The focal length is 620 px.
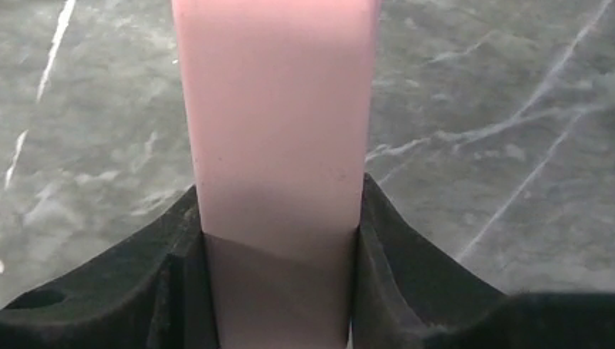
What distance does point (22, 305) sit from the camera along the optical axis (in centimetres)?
7.6

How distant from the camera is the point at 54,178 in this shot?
0.892ft

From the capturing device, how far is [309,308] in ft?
0.392

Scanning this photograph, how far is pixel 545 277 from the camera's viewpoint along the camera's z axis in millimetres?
267

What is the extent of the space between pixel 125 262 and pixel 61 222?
0.200m

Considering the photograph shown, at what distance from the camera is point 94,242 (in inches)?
10.83

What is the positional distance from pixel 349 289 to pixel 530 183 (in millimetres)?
169

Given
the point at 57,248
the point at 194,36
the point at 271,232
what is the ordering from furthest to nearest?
the point at 57,248
the point at 271,232
the point at 194,36

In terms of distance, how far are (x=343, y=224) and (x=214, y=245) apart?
0.023m

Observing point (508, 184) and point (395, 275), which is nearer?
point (395, 275)

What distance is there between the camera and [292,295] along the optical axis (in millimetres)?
117

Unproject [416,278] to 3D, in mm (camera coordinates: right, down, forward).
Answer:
(15, 14, 85)

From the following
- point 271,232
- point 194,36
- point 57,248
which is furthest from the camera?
point 57,248

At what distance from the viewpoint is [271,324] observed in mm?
123

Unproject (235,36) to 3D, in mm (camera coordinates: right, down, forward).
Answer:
(-9, -18, 78)

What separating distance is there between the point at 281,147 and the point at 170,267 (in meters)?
0.024

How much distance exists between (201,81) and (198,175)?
0.019 m

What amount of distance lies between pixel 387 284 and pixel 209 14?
0.042 metres

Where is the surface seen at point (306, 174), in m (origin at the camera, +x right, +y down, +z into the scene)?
(0.000, 0.000, 0.095)

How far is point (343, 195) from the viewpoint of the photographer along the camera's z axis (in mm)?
99

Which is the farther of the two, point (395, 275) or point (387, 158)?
point (387, 158)

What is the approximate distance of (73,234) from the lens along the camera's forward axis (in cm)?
27.5
